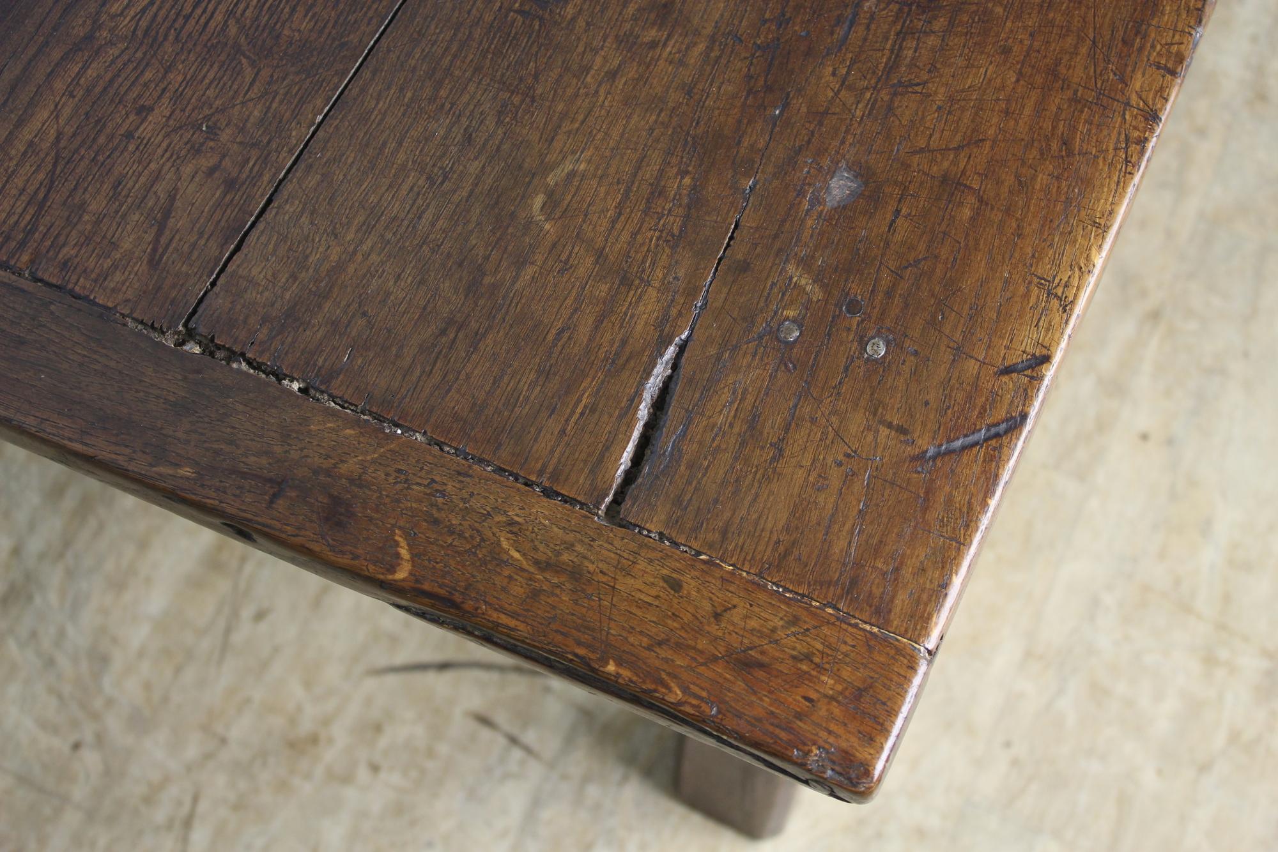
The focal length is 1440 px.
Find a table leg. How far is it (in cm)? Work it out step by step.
Pixel: (732, 789)
Edge pixels: (678, 761), (786, 816)
Size in the image = √((786 - 678)² + (816 - 761)²) = 121 px
Real size ≈ 7.5 cm
Depth = focal length × real size / size in the image = 1440 × 7.5 / 121 = 89.3 cm
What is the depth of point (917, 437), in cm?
62.5
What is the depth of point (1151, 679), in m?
1.00
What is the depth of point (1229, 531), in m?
1.04
